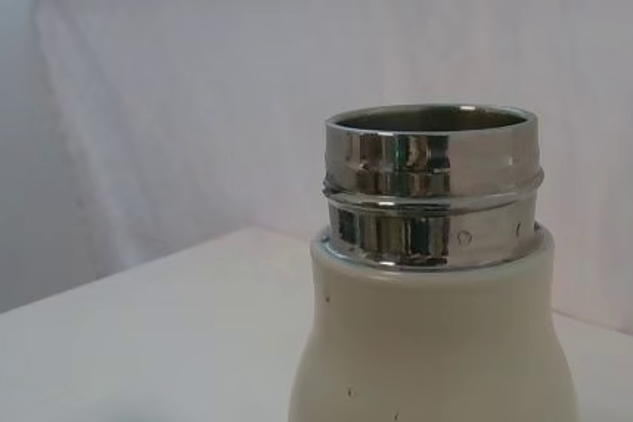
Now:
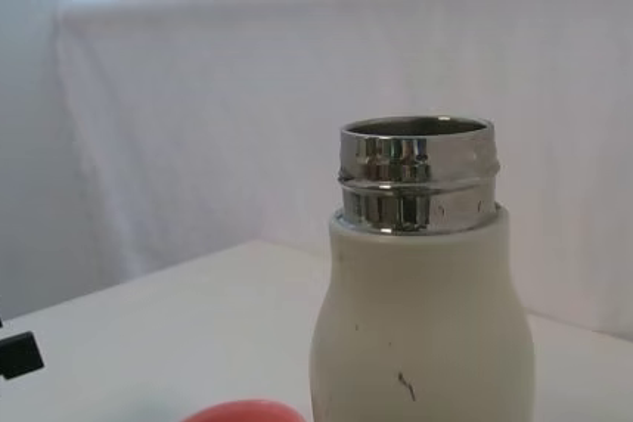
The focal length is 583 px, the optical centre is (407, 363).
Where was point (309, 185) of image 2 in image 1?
[305, 169]
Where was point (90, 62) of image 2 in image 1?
[73, 36]
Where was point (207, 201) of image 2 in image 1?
[199, 185]
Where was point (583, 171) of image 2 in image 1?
[607, 156]
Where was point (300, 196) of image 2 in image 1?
[296, 181]
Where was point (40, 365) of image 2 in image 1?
out of view
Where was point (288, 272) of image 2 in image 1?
[284, 263]
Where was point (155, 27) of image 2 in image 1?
out of view
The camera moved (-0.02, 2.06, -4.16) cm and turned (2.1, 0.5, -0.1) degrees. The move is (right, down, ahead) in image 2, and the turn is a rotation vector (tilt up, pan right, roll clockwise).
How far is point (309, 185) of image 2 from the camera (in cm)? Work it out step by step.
In image 1: (305, 169)
Lens distortion: small
Corrected for the turn = (305, 169) rotated by (-2.1, -0.5, 0.1) degrees = (301, 192)
Disparity in x = 301 - 309 = -8 px, too small to triangulate
Estimated depth: about 68.1 cm
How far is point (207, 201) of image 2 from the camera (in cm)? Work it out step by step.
In image 1: (199, 185)
Lens distortion: small
Corrected for the turn = (199, 185) rotated by (-2.1, -0.5, 0.1) degrees = (196, 207)
Disparity in x = 196 - 207 = -11 px
Pixels from centre = 196 - 407 = -211 px
Depth = (focal length * move right - pixels from centre * move ahead) / disparity = (583 * (-0.02) - (-211) * (-4.16)) / (-11) = (-11.66 - 877.76) / (-11) = -889.42 / (-11) = 80.9 cm
